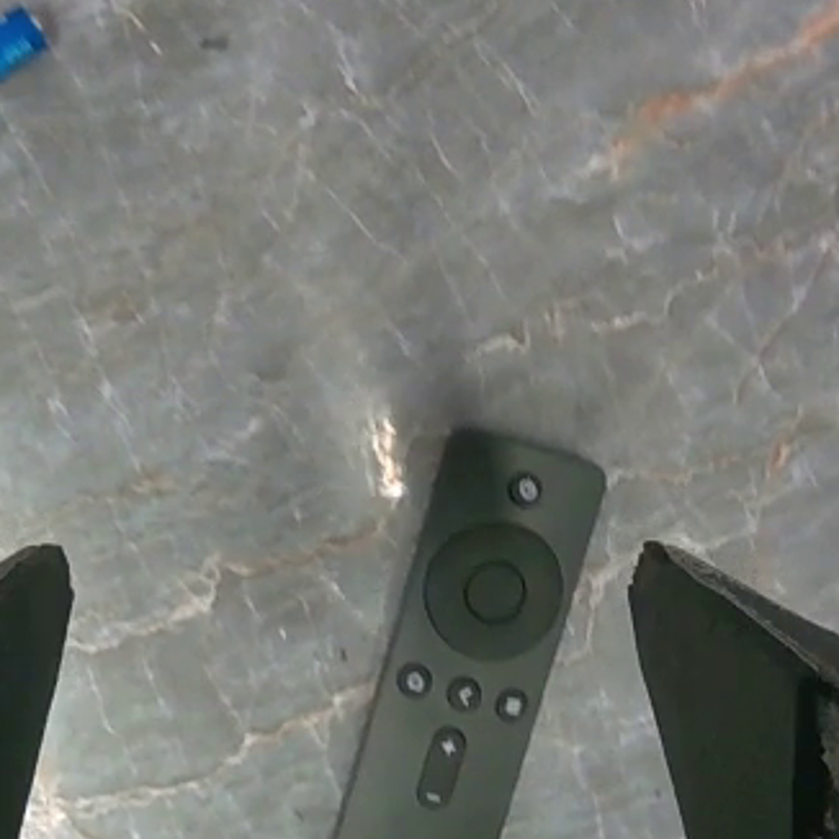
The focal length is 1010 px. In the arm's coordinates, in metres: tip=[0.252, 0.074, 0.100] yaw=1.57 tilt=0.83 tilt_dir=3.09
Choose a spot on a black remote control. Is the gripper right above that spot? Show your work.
Black remote control: pixel (510, 510)
Spot straight below the gripper: (326, 501)
Gap right in the image: about 0.042 m
Gap up in the image: about -0.002 m
Image right, in the arm's axes = (cos(yaw), sin(yaw)) = (cos(1.57), sin(1.57)) = (0.001, 1.000)
Image up, in the arm's axes = (-sin(yaw), cos(yaw)) = (-1.000, 0.001)
Move = gap right * image right + gap up * image up = 0.042 * (0.001, 1.000) + (-0.002) * (-1.000, 0.001) = (0.002, 0.042) m
New position = tip + move = (0.252, 0.074) + (0.002, 0.042) = (0.254, 0.116) m
Distance to move = sqrt(0.002^2 + 0.042^2) = 0.042 m
Lined up (within 0.02 m)? 0.042 >= 0.02, so no
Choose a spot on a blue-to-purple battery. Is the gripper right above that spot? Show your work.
Blue-to-purple battery: pixel (14, 39)
Spot straight below the gripper: (326, 501)
Gap right in the image: about -0.067 m
Gap up in the image: about 0.103 m
Image right, in the arm's axes = (cos(yaw), sin(yaw)) = (cos(1.57), sin(1.57)) = (0.001, 1.000)
Image up, in the arm's axes = (-sin(yaw), cos(yaw)) = (-1.000, 0.001)
Move = gap right * image right + gap up * image up = -0.067 * (0.001, 1.000) + 0.103 * (-1.000, 0.001) = (-0.103, -0.067) m
New position = tip + move = (0.252, 0.074) + (-0.103, -0.067) = (0.149, 0.007) m
Distance to move = sqrt((-0.103)^2 + (-0.067)^2) = 0.123 m
Lined up (within 0.02 m)? 0.123 >= 0.02, so no
